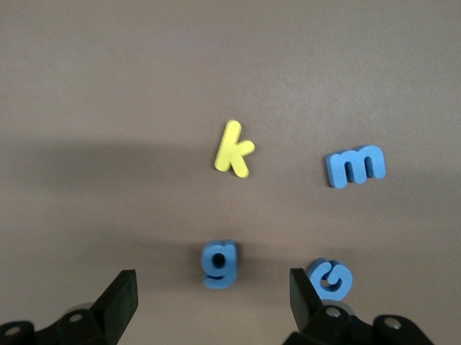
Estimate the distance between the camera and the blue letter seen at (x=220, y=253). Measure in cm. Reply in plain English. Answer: Depth: 19.7 centimeters.
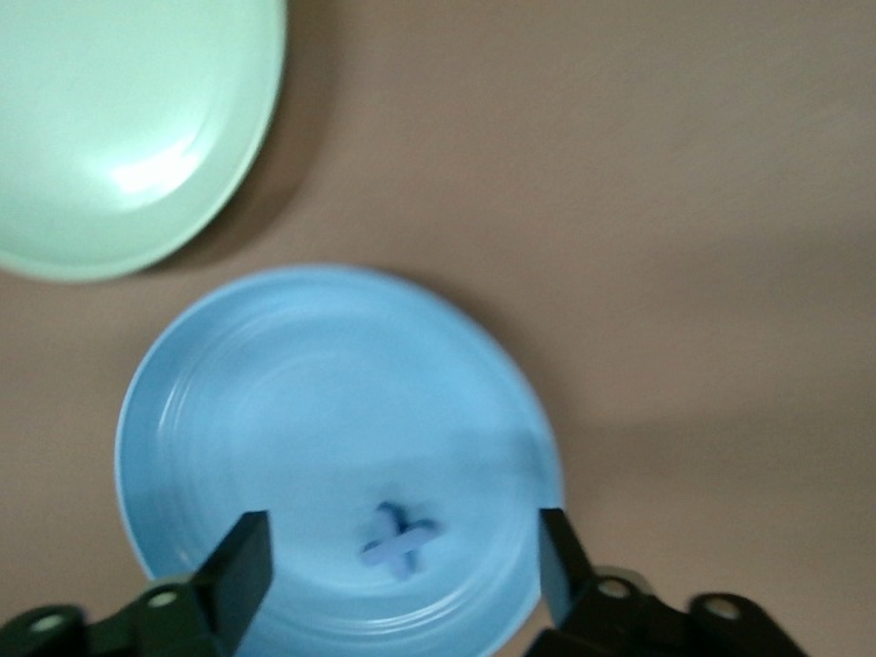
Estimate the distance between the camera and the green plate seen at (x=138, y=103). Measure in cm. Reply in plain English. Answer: Depth: 23.2 centimeters.
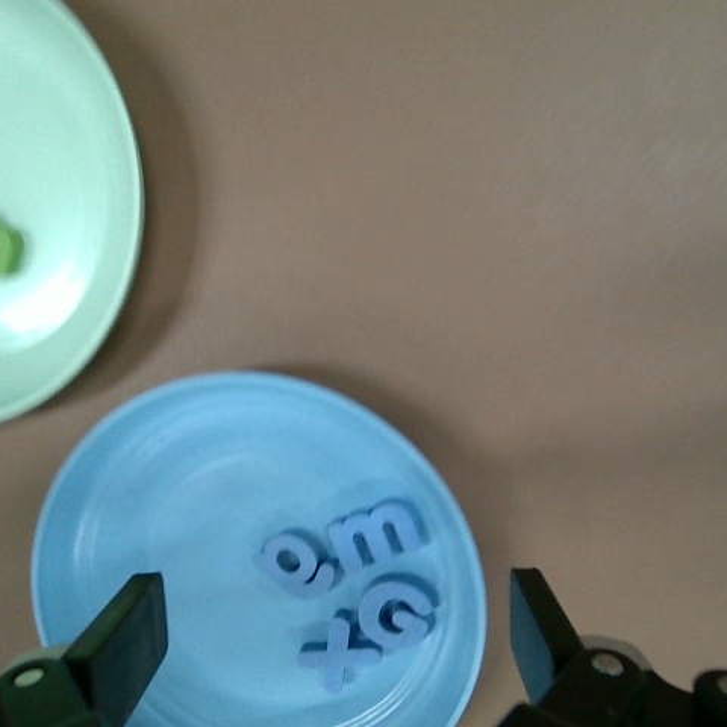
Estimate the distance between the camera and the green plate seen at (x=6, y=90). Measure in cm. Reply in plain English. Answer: Depth: 25.9 centimeters.
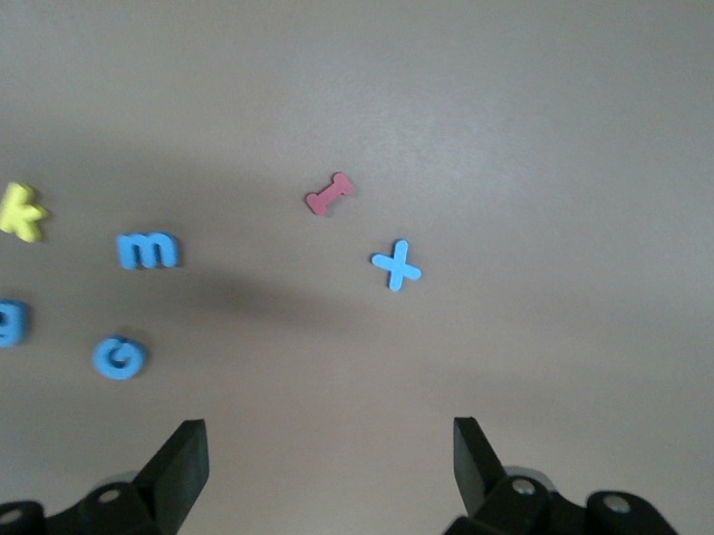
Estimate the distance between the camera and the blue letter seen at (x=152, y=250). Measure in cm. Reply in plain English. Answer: Depth: 30.7 centimeters.
